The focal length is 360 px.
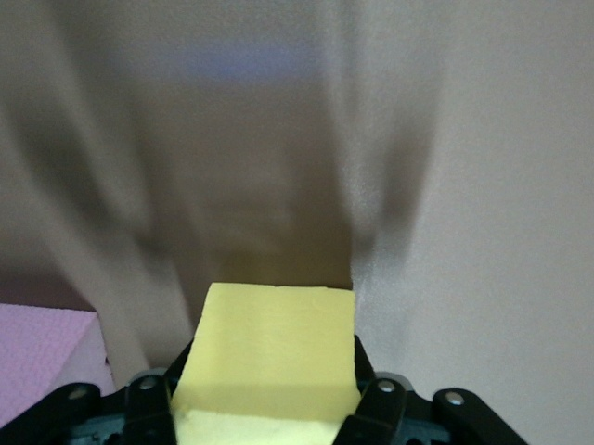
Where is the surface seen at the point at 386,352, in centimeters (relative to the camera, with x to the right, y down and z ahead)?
(4.3, 6.3, 17.8)

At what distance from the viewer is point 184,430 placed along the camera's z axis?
0.107 meters

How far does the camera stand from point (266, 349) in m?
0.125

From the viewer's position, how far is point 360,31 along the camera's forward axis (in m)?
0.106

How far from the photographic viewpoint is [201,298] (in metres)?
0.160

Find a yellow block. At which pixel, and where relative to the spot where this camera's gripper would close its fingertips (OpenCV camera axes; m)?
(274,352), offset (0.002, -0.019, -0.041)

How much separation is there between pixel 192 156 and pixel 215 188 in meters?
0.014

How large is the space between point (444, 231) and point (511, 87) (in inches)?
2.16

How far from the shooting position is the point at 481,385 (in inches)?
7.50

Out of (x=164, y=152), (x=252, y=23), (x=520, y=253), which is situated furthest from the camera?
(x=520, y=253)

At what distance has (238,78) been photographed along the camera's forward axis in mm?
113

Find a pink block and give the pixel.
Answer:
(46, 356)

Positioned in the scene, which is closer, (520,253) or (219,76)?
(219,76)

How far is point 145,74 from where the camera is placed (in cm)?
11.2

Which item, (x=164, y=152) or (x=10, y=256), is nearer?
(x=164, y=152)

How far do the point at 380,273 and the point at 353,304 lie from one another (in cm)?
1.8

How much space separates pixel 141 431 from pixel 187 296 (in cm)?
7.8

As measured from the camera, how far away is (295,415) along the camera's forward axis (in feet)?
0.348

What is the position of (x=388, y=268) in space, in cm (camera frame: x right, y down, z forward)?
(3.7, 1.8, 15.1)
